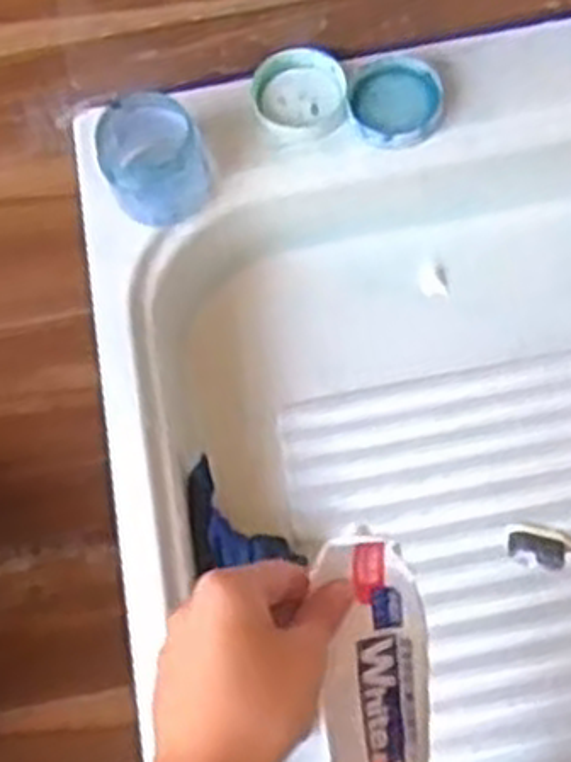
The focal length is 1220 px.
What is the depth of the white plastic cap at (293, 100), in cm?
72.8
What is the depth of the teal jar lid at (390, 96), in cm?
72.3
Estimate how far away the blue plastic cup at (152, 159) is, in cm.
68.8
